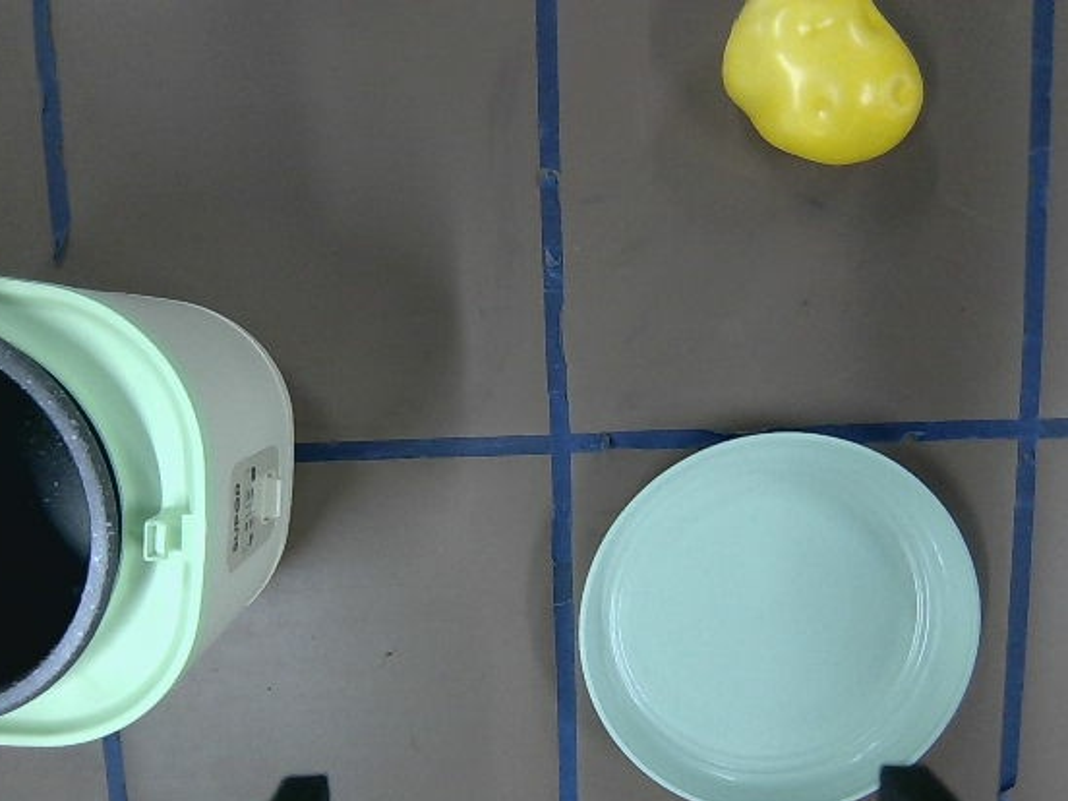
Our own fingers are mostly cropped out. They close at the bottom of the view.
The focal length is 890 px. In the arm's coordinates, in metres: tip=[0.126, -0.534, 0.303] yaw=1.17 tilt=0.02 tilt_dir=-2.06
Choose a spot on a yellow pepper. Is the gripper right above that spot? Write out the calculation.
Yellow pepper: at (823, 76)
Where the gripper would land: (569, 522)
Error right in the picture ~ 0.112 m
Error up in the picture ~ 0.203 m
Picture right, in the arm's axes = (cos(yaw), sin(yaw)) = (cos(1.17), sin(1.17)) = (0.390, 0.921)
Picture up, in the arm's axes = (-sin(yaw), cos(yaw)) = (-0.921, 0.390)
Move = error right * picture right + error up * picture up = 0.112 * (0.390, 0.921) + 0.203 * (-0.921, 0.390) = (-0.143, 0.182) m
New position = tip + move = (0.126, -0.534) + (-0.143, 0.182) = (-0.017, -0.352) m
Length of the move = sqrt((-0.143)**2 + 0.182**2) = 0.231 m
Lined up (within 0.02 m)? 0.231 >= 0.02, so no
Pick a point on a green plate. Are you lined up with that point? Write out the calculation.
Green plate: at (780, 614)
Where the gripper would land: (569, 522)
Error right in the picture ~ 0.109 m
Error up in the picture ~ -0.049 m
Picture right, in the arm's axes = (cos(yaw), sin(yaw)) = (cos(1.17), sin(1.17)) = (0.390, 0.921)
Picture up, in the arm's axes = (-sin(yaw), cos(yaw)) = (-0.921, 0.390)
Move = error right * picture right + error up * picture up = 0.109 * (0.390, 0.921) + (-0.049) * (-0.921, 0.390) = (0.088, 0.081) m
New position = tip + move = (0.126, -0.534) + (0.088, 0.081) = (0.214, -0.453) m
Length of the move = sqrt(0.088**2 + 0.081**2) = 0.120 m
Lined up (within 0.02 m)? 0.120 >= 0.02, so no
